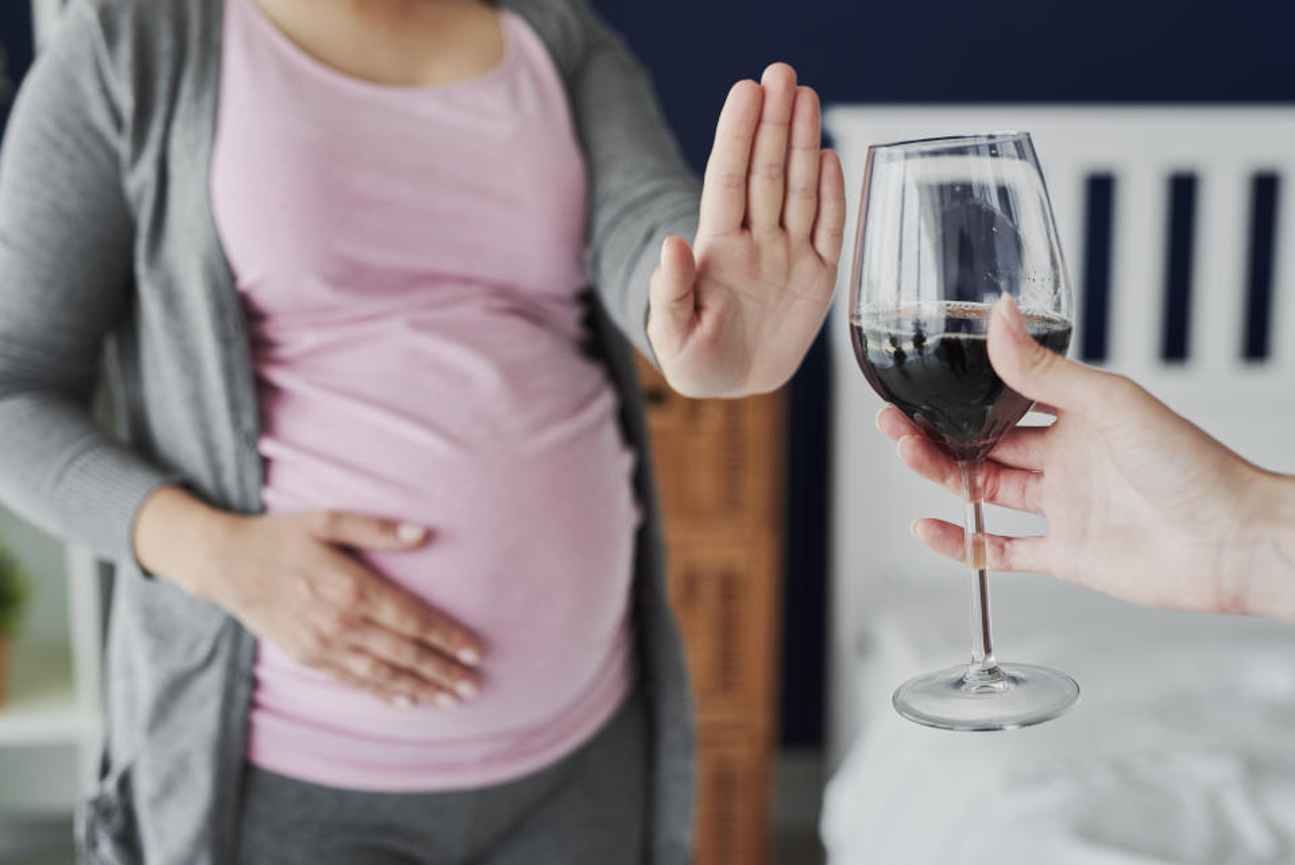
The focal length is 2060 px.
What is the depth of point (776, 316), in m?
0.90
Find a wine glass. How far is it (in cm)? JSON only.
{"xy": [943, 359], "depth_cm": 75.8}
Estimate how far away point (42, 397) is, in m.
1.02
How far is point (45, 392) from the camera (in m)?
1.02
